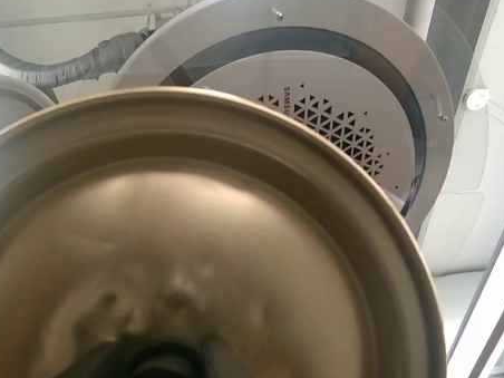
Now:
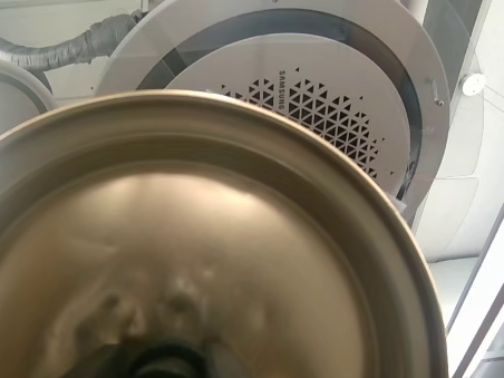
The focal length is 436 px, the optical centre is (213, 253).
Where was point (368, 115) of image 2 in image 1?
[372, 130]
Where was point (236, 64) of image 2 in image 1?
[242, 80]
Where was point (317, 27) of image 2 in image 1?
[321, 44]
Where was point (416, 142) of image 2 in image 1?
[421, 156]
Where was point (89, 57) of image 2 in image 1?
[97, 73]
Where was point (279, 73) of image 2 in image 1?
[284, 89]
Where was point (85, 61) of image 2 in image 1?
[93, 78]
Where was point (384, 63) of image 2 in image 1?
[387, 78]
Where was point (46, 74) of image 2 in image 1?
[54, 90]
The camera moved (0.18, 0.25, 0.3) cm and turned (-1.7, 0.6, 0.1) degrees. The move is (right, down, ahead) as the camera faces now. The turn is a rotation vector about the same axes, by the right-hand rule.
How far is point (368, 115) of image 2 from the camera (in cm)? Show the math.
Match in image 1: (372, 130)
Lens distortion: small
Corrected for the turn = (372, 130) rotated by (1.7, -0.6, -0.1) degrees = (368, 116)
Shift in y = 116 - 115 = 1 px, too small to triangulate
Depth: about 93.8 cm
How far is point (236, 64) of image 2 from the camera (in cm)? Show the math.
Match in image 1: (242, 80)
Lens distortion: small
Corrected for the turn = (242, 80) rotated by (1.7, -0.6, -0.1) degrees = (237, 65)
Shift in x = 237 - 236 = 1 px, too small to triangulate
Depth: about 88.5 cm
